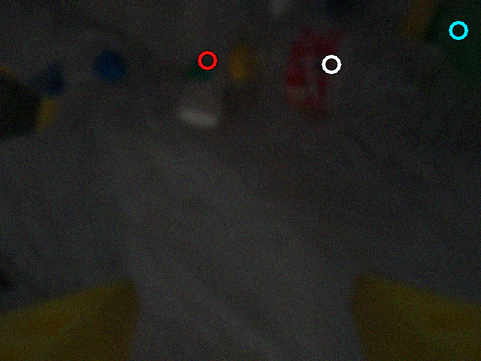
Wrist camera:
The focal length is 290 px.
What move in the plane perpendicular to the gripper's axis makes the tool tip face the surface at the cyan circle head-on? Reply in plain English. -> In the plane at right angles to the fingers, the tool must move to align with the surface at the cyan circle by 14.2 cm right and 8.0 cm up.
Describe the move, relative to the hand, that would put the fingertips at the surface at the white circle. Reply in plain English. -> Measured from the fingertips in the gripper frame, the surface at the white circle lies 6.1 cm right, 5.9 cm up and 14.7 cm forward.
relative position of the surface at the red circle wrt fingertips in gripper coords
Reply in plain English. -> The arm brings its fingertips to the surface at the red circle by translating the gripper 3.1 cm left, 5.8 cm up and 21.0 cm forward.
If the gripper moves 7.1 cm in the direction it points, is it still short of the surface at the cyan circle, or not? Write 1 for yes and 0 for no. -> 1
